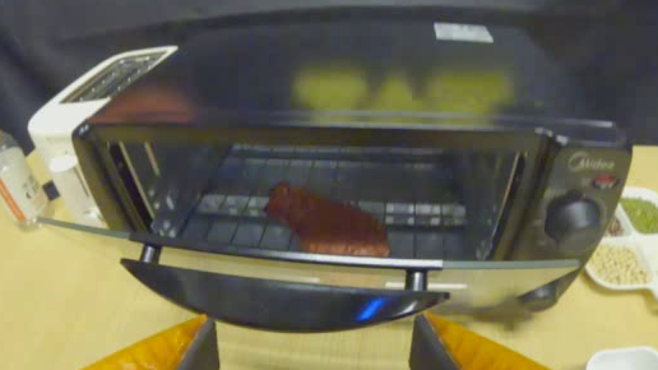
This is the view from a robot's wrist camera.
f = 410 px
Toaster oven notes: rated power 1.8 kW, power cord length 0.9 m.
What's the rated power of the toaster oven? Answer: The toaster oven is rated at 1.8 kW.
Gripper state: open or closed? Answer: Open, fingers spread apart
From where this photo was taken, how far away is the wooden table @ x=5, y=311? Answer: Approx. 30.7 centimeters.
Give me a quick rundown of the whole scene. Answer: A black Midea toaster oven sits on a light wood-coloured table with its glass door partly open and a reddish-brown item on the rack inside. A white appliance and a bottle are to the left, and white dishes, some holding beans or grains, are to the right. Two orange gripper fingers reach in from the bottom edge.
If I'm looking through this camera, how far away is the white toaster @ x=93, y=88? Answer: Approx. 38.3 centimeters.
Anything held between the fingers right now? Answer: No, nothing held
